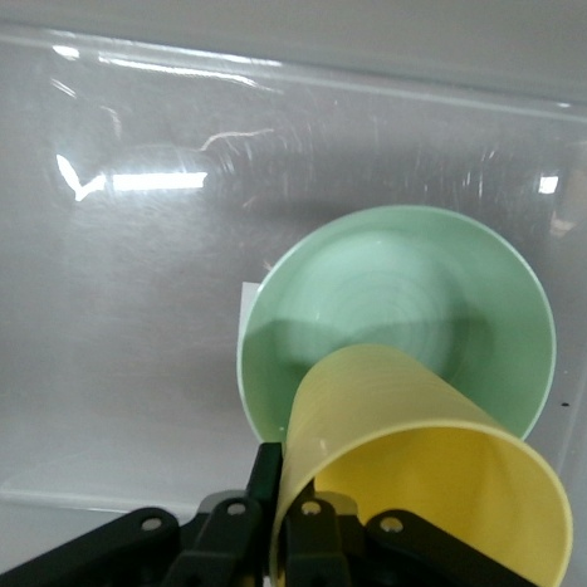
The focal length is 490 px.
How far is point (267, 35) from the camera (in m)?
0.187
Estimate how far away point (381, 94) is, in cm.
19.9
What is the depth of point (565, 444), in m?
0.247
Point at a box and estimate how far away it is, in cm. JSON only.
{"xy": [98, 327], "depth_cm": 22.1}
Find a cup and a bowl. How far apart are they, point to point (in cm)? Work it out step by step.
Cup: pixel (412, 464), depth ≈ 19.1 cm
Bowl: pixel (400, 296), depth ≈ 22.3 cm
Difference in the image plane ≈ 6.7 cm
Depth difference = 22.3 − 19.1 = 3.2 cm
Total distance = √(difference in the image plane² + depth difference²) = √(6.7² + 3.2²) = 7.4 cm
